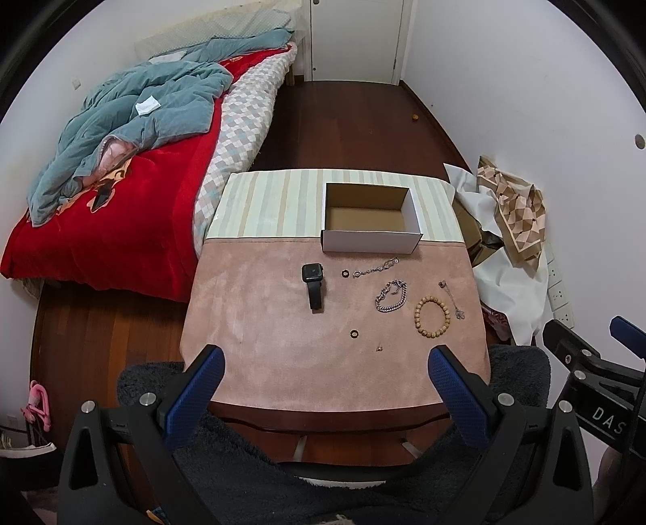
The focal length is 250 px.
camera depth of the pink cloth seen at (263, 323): 41.4 centimeters
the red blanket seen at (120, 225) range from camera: 46.4 centimeters
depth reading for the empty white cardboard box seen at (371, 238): 43.5 centimeters
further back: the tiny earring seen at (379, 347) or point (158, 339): Point (158, 339)
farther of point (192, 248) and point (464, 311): Point (192, 248)
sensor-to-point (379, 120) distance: 150.8 centimeters
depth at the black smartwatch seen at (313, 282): 40.1 centimeters
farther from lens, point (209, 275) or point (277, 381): Point (209, 275)
